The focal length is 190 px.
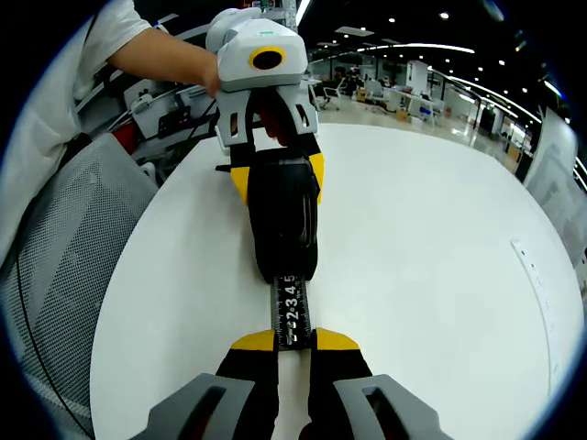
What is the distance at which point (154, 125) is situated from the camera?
894 mm

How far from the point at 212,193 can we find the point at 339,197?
17.7 cm

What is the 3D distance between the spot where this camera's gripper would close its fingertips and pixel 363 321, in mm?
46

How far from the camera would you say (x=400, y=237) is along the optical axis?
18.1cm

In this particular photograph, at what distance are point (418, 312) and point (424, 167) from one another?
29.6 cm

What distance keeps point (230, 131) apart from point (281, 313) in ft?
0.52

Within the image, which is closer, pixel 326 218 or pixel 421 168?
pixel 326 218

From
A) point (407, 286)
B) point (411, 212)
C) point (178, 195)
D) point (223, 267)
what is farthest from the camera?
point (178, 195)

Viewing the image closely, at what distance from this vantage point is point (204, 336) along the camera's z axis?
12.2 centimetres

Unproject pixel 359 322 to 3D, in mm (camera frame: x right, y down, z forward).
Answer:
(47, 66, 127)

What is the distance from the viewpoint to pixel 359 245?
179 mm

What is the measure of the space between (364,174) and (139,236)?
33.9cm

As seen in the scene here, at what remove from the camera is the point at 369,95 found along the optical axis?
12.149 ft

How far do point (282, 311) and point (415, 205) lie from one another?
0.21m

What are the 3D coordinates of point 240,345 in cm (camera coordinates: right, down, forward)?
(-2.7, 5.4, 8.0)

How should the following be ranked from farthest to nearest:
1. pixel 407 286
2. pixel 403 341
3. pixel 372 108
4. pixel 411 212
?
pixel 372 108 → pixel 411 212 → pixel 407 286 → pixel 403 341

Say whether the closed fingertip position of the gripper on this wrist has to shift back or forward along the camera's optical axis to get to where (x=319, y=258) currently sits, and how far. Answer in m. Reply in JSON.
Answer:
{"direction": "forward", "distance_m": 0.046}

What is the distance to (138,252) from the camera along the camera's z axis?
0.609 feet

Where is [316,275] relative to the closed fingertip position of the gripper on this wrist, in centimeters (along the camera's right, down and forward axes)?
(1.3, -2.6, 3.5)

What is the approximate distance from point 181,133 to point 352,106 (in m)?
4.03

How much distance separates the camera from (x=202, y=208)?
235 millimetres

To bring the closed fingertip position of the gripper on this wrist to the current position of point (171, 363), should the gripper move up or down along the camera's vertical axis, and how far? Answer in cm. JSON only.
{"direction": "down", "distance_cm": 3.9}

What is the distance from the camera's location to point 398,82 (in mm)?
3519

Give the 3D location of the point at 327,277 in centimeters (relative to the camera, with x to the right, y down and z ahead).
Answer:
(2.6, 3.7, 15.8)

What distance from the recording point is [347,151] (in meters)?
0.34

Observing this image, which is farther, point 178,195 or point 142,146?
point 142,146

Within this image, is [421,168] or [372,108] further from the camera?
[372,108]
